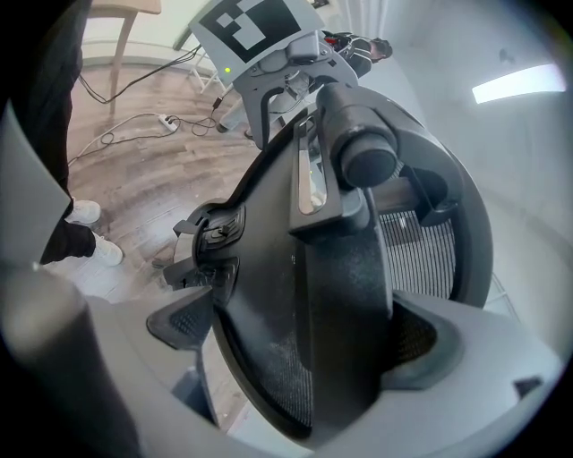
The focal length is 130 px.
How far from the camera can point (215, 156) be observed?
104.3cm

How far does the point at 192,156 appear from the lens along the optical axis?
863mm

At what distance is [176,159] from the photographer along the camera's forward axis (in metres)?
0.752

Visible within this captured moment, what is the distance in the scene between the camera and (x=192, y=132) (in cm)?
85.2

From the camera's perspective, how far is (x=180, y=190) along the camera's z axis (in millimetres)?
771

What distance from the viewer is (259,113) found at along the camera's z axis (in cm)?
13.2

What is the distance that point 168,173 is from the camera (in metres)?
0.703

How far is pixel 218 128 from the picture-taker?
106.5 cm

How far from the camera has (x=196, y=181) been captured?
879 millimetres

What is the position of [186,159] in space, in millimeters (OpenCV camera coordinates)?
(-767, -515, 818)

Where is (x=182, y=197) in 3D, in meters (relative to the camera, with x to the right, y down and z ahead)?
(-0.728, -0.209, 0.779)
